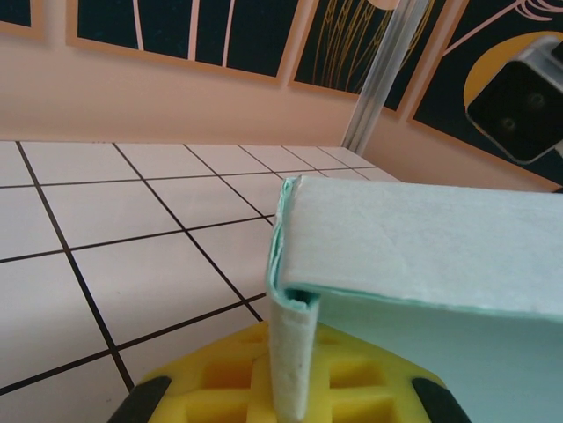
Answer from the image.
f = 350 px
sensor-to-spot at pixel (288,121) distance (centimetres): 67.1
camera range to the spot at pixel (102,192) (centimetres): 34.3
depth to the spot at pixel (183,96) (centimetres): 51.0
distance between the spot at pixel (249,240) and the spot at pixel (19,359) (centimetres): 20.5
sensor-to-spot at pixel (104,327) distance (centimetres): 21.7
the spot at pixel (231,132) depth beyond the spot at pixel (19,359) (centimetres): 41.2
the spot at pixel (249,240) depth estimate (centimetres): 35.1
